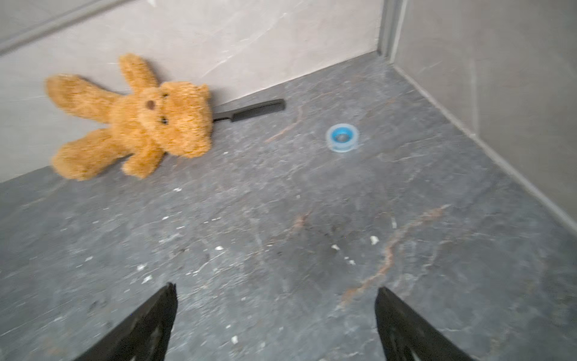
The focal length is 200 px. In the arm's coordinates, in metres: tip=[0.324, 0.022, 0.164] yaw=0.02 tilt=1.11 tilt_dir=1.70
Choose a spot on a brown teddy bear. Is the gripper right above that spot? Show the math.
Brown teddy bear: pixel (134, 119)
Spot straight below the gripper: (310, 323)
Error right in the picture ≈ -0.305 m
Error up in the picture ≈ 0.307 m
Picture right, in the arm's axes = (cos(yaw), sin(yaw)) = (cos(0.02), sin(0.02)) = (1.000, 0.020)
Picture up, in the arm's axes = (-sin(yaw), cos(yaw)) = (-0.020, 1.000)
Move = error right × picture right + error up × picture up = -0.305 × (1.000, 0.020) + 0.307 × (-0.020, 1.000) = (-0.311, 0.301) m
New position = tip + move = (0.324, 0.022) + (-0.311, 0.301) = (0.013, 0.323) m
Length of the move = √((-0.311)² + 0.301²) = 0.433 m
Lined up (within 0.02 m)? 0.433 ≥ 0.02, so no
